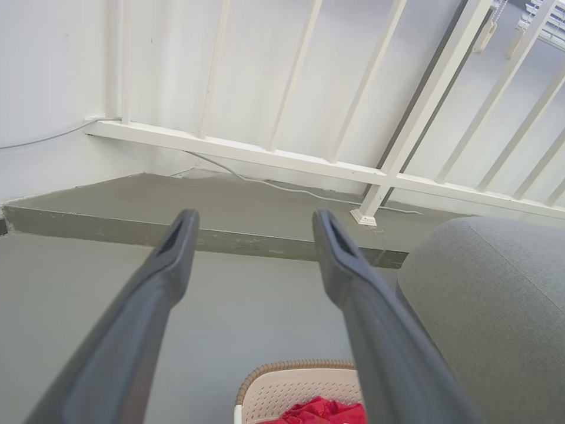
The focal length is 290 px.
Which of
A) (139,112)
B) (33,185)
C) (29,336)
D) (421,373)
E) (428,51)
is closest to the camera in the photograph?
(421,373)

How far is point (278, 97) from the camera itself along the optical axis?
3.086 feet

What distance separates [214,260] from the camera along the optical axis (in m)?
0.741

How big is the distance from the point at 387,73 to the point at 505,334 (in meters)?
0.782

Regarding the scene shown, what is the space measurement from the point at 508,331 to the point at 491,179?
69.4 centimetres

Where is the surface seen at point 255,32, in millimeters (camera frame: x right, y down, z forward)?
(-77, -528, 815)

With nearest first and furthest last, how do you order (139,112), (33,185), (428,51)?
1. (33,185)
2. (139,112)
3. (428,51)

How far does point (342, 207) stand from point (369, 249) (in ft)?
0.686

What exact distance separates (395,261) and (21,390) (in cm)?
93.1

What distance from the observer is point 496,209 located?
3.925 feet

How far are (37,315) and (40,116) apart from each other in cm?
39.9

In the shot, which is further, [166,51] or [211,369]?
[166,51]

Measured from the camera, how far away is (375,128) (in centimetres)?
105.2

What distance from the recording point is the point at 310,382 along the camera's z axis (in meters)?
0.454

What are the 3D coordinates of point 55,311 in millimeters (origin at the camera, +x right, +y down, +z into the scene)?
(-433, 193, 495)

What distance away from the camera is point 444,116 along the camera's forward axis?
41.23 inches

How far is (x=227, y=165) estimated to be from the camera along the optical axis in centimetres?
99.0

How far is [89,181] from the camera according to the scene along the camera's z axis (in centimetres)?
70.4

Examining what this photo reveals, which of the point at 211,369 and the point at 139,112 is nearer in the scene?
the point at 211,369

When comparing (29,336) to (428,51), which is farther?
(428,51)

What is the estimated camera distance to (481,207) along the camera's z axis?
1.238 m

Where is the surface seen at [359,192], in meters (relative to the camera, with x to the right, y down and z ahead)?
(0.292, -0.077, 1.146)

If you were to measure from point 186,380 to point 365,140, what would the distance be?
3.047 ft
